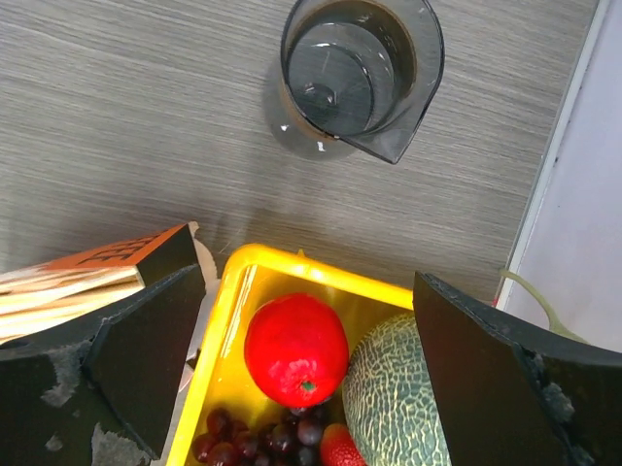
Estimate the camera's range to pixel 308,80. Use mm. ~286mm
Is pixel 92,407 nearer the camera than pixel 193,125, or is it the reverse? Pixel 92,407
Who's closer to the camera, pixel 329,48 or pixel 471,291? Pixel 329,48
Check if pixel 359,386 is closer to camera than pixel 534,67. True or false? True
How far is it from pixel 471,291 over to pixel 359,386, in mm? ~148mm
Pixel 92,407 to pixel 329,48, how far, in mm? ~277mm
